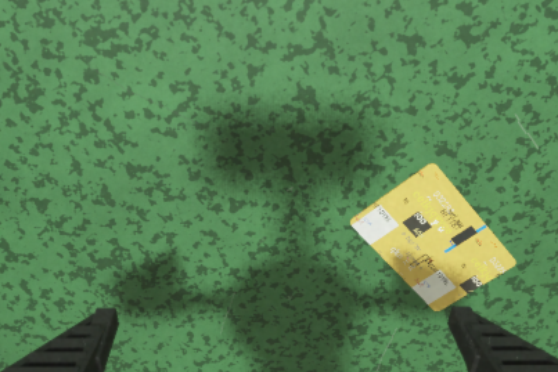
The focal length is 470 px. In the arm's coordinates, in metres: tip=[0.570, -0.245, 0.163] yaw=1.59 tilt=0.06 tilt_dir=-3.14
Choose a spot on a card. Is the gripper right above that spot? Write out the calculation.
Card: at (432, 238)
Where the gripper would land: (273, 179)
Error right in the image ≈ 0.087 m
Error up in the image ≈ -0.036 m
Image right, in the arm's axes = (cos(yaw), sin(yaw)) = (cos(1.59), sin(1.59)) = (-0.019, 1.000)
Image up, in the arm's axes = (-sin(yaw), cos(yaw)) = (-1.000, -0.019)
Move = error right × image right + error up × image up = 0.087 × (-0.019, 1.000) + (-0.036) × (-1.000, -0.019) = (0.034, 0.088) m
New position = tip + move = (0.570, -0.245) + (0.034, 0.088) = (0.604, -0.157) m
Length of the move = √(0.034² + 0.088²) = 0.094 m
Lined up (within 0.02 m)? 0.094 ≥ 0.02, so no
